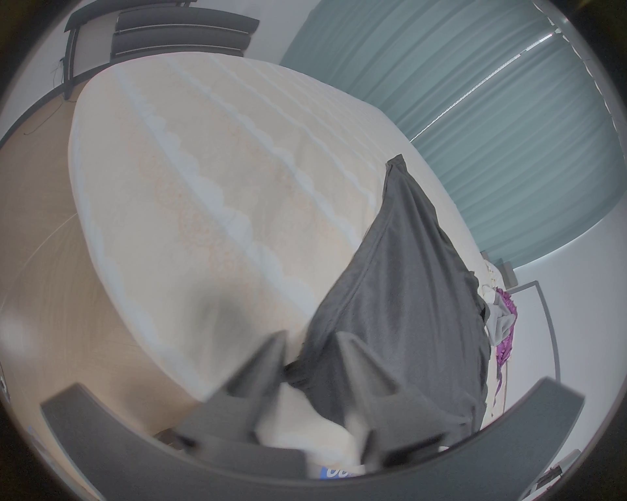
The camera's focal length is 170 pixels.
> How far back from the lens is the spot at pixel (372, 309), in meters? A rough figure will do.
0.13
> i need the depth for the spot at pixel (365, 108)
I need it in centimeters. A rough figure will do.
59
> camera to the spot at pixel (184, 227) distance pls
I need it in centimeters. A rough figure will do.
8
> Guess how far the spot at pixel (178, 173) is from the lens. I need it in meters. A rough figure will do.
0.09
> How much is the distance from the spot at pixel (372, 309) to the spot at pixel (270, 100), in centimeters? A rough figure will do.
28
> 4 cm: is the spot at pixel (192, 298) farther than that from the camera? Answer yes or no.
Yes
